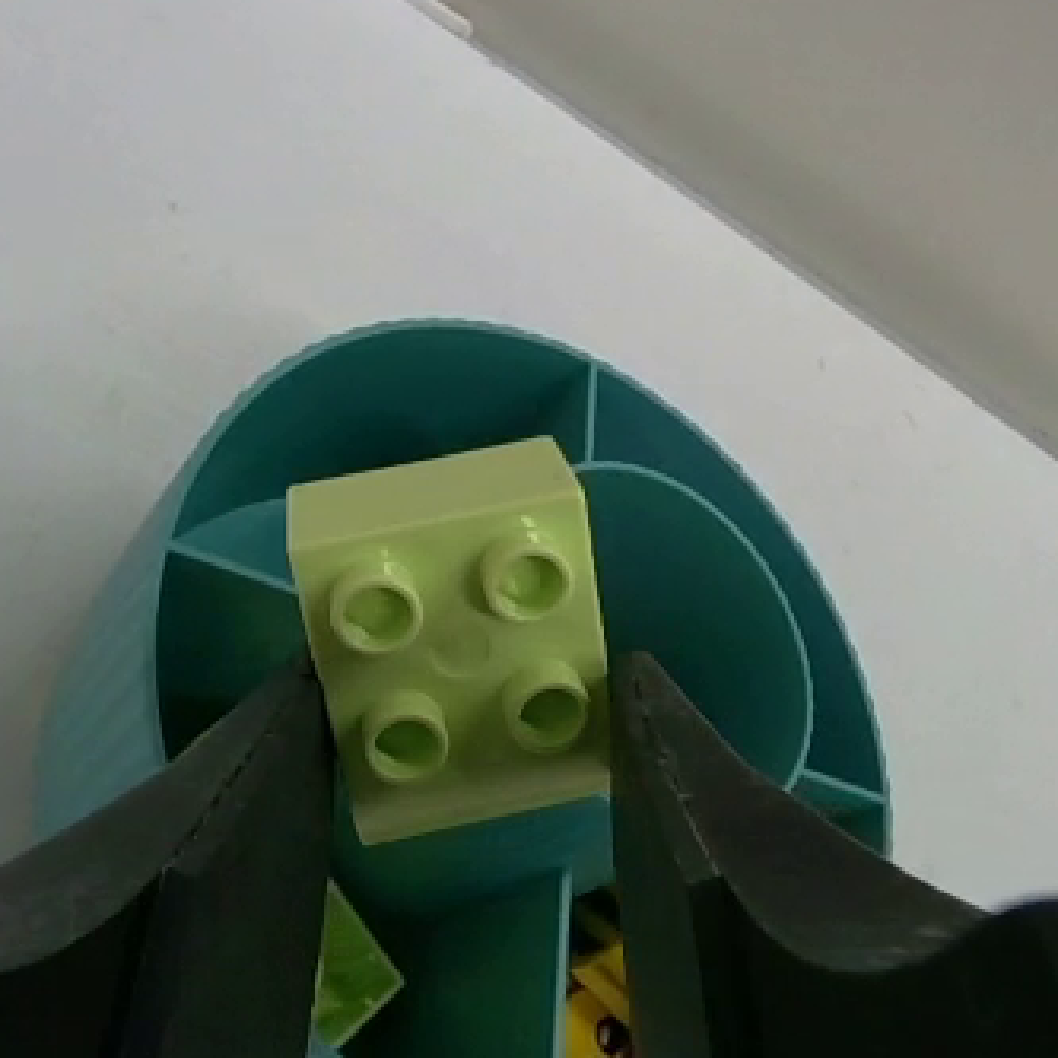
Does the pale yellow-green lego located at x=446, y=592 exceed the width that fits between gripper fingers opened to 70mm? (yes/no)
no
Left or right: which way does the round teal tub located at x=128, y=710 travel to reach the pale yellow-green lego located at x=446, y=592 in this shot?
right
